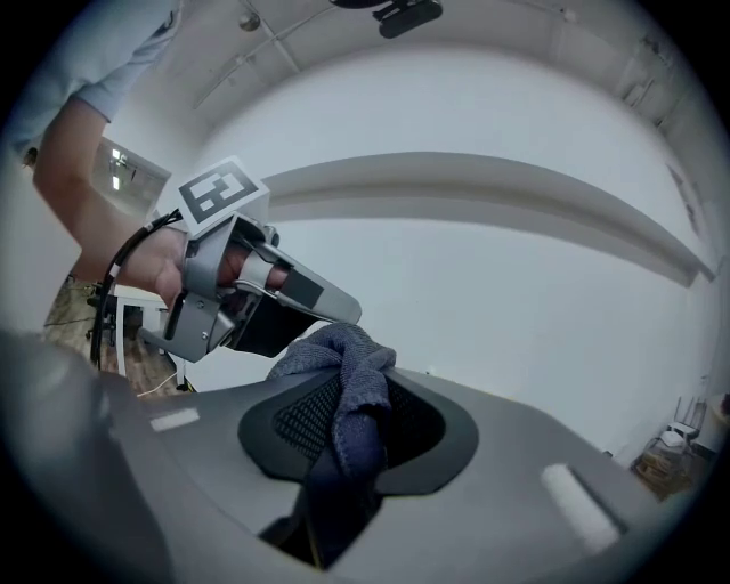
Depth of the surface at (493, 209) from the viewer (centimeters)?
approx. 49.6 cm
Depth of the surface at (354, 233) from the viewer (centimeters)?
approx. 65.0 cm
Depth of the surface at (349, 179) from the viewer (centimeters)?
approx. 63.3 cm
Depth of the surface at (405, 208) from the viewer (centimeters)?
approx. 59.9 cm
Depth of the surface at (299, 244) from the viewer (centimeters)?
approx. 73.0 cm
